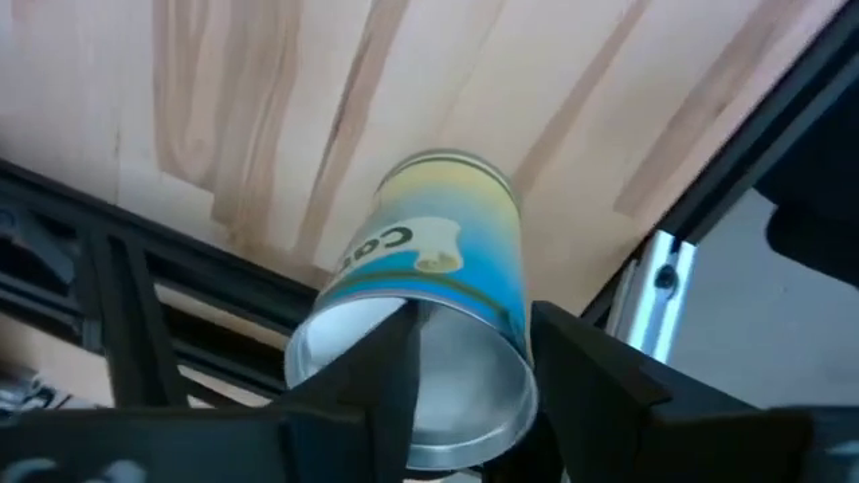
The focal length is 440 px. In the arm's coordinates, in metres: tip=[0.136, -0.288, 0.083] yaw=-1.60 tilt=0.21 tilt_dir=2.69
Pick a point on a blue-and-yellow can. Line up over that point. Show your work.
Blue-and-yellow can: at (436, 269)
Where the gripper would land: (474, 316)
Offset right in the picture ≈ -0.010 m
Offset up in the picture ≈ 0.009 m
Picture right, in the arm's axes = (cos(yaw), sin(yaw)) = (cos(-1.60), sin(-1.60)) = (-0.029, -1.000)
Picture up, in the arm's axes = (-sin(yaw), cos(yaw)) = (1.000, -0.029)
Move = offset right · picture right + offset up · picture up = -0.010 · (-0.029, -1.000) + 0.009 · (1.000, -0.029) = (0.009, 0.010) m
Goal = tip + move = (0.136, -0.288) + (0.009, 0.010) = (0.145, -0.278) m
Distance to move = √(0.009² + 0.010²) = 0.013 m
Lined up before moving (within 0.02 m)? 0.013 < 0.02, so yes
